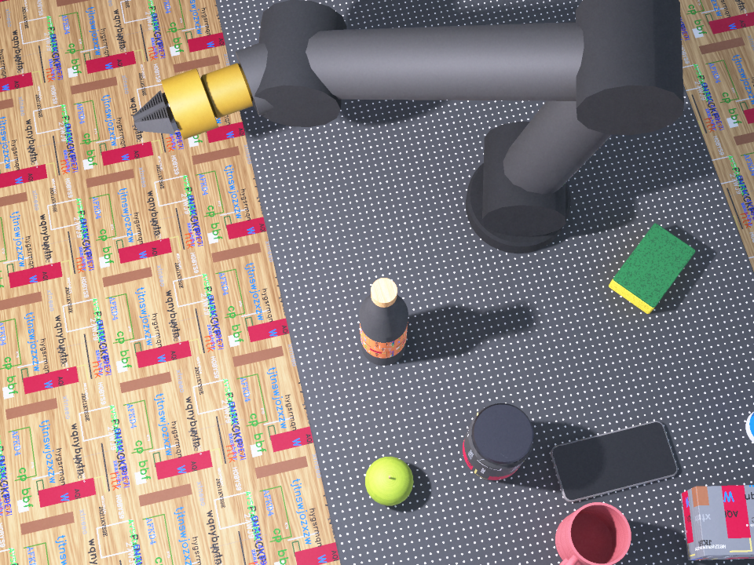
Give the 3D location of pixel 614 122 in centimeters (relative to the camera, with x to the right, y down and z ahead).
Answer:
(24.9, -16.8, 111.1)

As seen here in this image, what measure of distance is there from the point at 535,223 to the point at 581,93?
329 mm

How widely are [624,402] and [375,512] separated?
0.357m

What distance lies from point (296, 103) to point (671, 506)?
0.696m

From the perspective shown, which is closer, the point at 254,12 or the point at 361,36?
the point at 361,36

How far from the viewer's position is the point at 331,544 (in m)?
1.993

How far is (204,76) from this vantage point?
4.262ft

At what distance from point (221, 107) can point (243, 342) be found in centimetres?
89.0

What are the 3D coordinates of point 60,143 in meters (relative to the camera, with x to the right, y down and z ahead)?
(-0.674, -0.295, 2.260)

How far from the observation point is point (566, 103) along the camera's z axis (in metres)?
1.166

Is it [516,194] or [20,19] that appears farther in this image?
[20,19]

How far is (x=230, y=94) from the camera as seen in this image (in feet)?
4.241

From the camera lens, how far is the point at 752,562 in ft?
4.377

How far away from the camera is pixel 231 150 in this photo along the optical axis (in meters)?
2.254

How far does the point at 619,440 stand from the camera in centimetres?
137.5

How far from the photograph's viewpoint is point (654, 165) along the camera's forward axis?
1.509 metres

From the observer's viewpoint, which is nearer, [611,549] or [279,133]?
[611,549]
